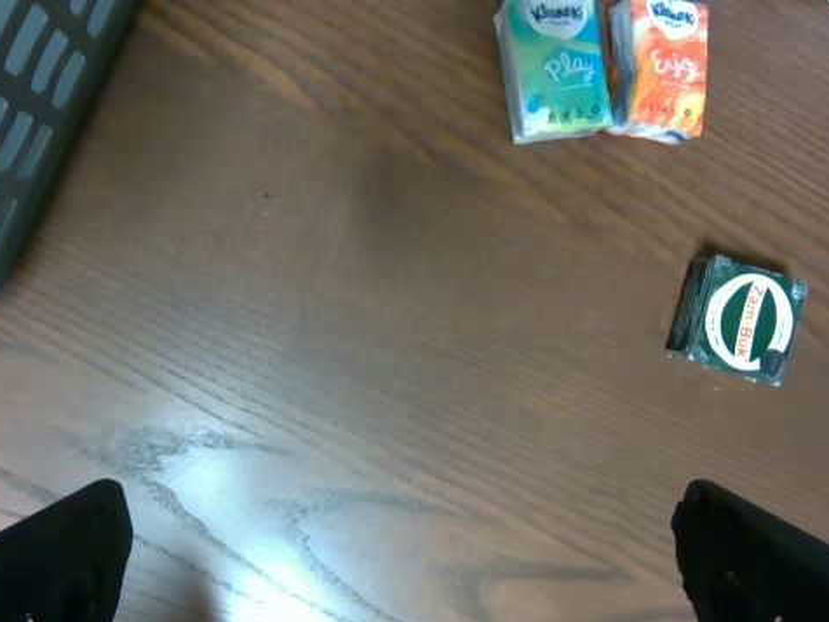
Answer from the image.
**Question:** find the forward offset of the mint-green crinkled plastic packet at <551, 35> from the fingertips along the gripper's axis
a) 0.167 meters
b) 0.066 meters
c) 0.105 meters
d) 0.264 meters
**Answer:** d)

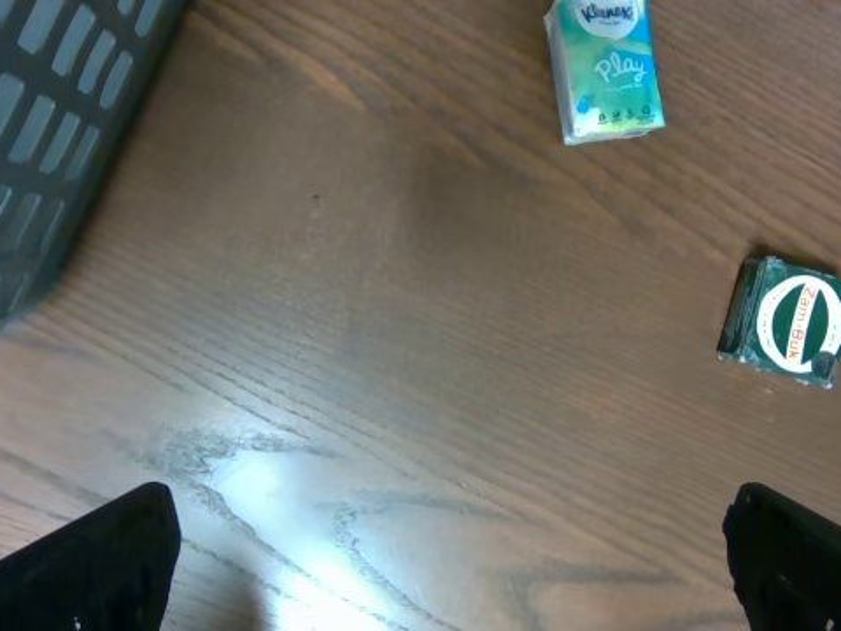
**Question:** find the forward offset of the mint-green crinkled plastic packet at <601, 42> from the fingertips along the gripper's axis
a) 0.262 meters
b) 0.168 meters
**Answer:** a)

